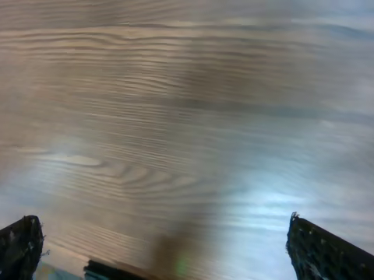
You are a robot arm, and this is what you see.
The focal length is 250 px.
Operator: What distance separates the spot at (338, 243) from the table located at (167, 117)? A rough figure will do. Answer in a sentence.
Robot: The table located at (167, 117) lies at a distance from the spot at (338, 243) of about 8 inches.
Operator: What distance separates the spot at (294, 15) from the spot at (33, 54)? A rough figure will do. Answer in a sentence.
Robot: The spot at (33, 54) lies at a distance from the spot at (294, 15) of about 11 inches.
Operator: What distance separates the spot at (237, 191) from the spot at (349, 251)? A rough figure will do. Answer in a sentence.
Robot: The spot at (349, 251) lies at a distance from the spot at (237, 191) of about 8 inches.
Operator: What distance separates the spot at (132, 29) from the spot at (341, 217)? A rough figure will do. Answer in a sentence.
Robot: The spot at (341, 217) lies at a distance from the spot at (132, 29) of about 11 inches.
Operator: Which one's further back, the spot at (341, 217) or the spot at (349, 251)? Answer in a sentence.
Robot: Of the spot at (341, 217) and the spot at (349, 251), the one farther from the camera is the spot at (341, 217).
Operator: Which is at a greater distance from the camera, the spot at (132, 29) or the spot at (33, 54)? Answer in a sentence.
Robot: When the spot at (132, 29) and the spot at (33, 54) are compared by camera distance, the farther is the spot at (33, 54).
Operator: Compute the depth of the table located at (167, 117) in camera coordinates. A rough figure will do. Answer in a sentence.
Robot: Along the camera's viewing axis, the table located at (167, 117) is 11 inches out.
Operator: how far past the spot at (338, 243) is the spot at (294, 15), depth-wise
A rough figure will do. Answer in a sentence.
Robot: Relative to the spot at (338, 243), the spot at (294, 15) is further back by 5 inches.
